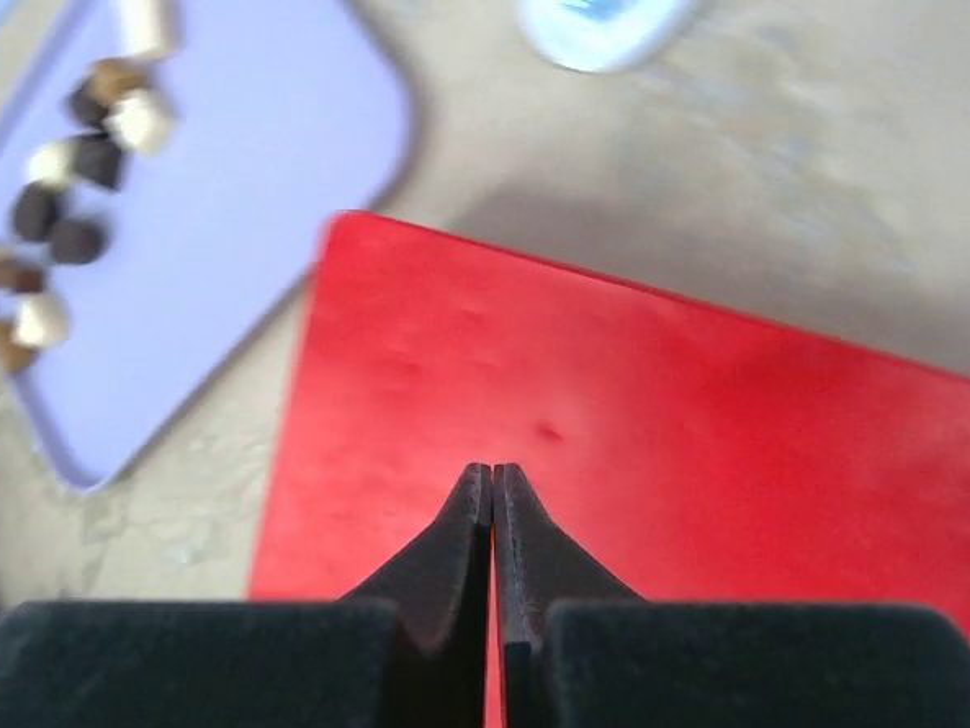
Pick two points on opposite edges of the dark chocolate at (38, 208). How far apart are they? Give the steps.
Real size ≈ 3.3 cm
Opposite edges: (23, 239), (48, 188)
Apparent size = √((48 − 23)² + (239 − 188)²) = 57 px
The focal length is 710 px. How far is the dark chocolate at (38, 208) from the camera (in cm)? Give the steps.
Distance from the camera = focal length × real size / apparent size = 710 × 3.3 / 57 = 41.1 cm
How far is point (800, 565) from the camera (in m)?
0.197
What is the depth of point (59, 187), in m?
0.403
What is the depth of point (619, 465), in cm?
21.7
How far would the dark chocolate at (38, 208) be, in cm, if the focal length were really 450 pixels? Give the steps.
Distance from the camera = focal length × real size / apparent size = 450 × 3.3 / 57 = 26.1 cm
